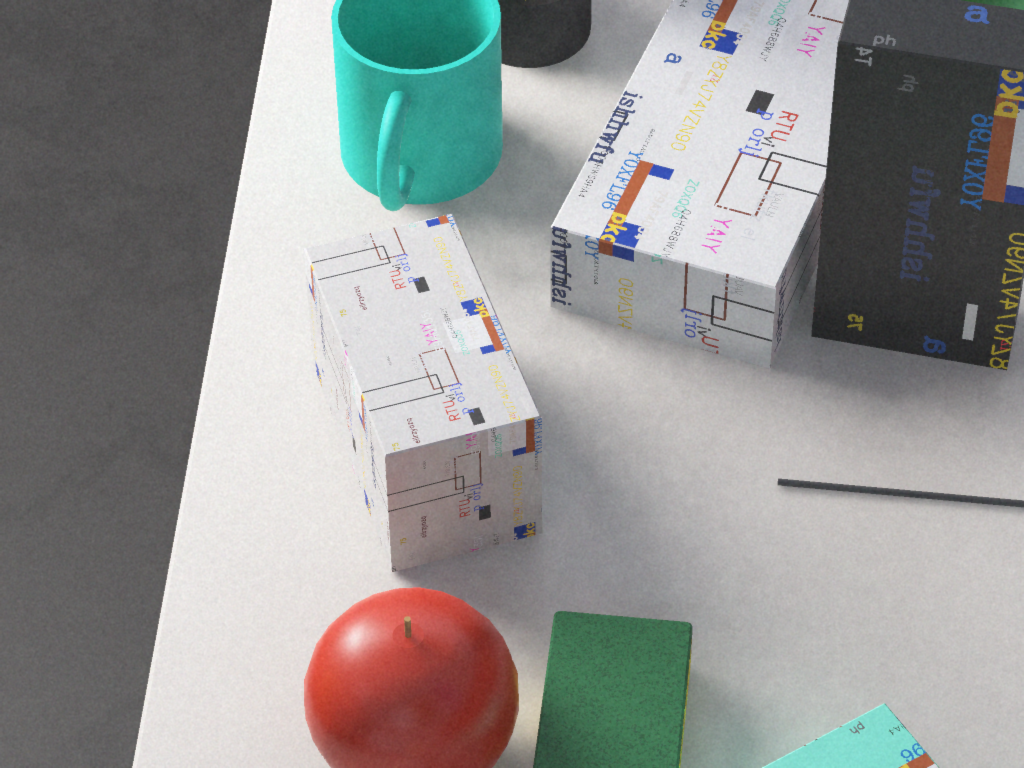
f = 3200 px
Q: How far is the box at (708, 180) from where the picture was taken? Tell me briefly.
A: It's roughly 1.41 m from the lens.
Q: Which is the far one, the spot at pixel (17, 209) or the spot at pixel (705, 612)? Tell me briefly.
A: the spot at pixel (17, 209)
Q: Give me the direct distance from the box at (708, 180) to the mug at (418, 110). Tell me briefly.
A: It's about 0.13 m.
Q: How distant is the spot at pixel (474, 483) from the spot at pixel (864, 319)? Tell me briefly.
A: Approximately 0.21 m.
